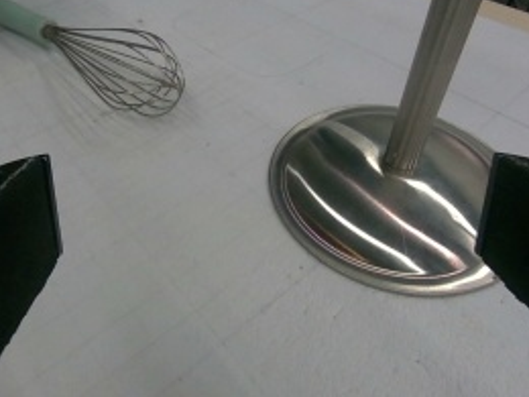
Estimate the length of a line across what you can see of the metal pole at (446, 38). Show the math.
True span ~ 1.9 cm
Edge pixels: (423, 30), (463, 45)
Span in pixels = sqrt((463 - 423)**2 + (45 - 30)**2) = 43 px
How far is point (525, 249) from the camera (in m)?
0.08
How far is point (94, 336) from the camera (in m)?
0.20
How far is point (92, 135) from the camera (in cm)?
30.4
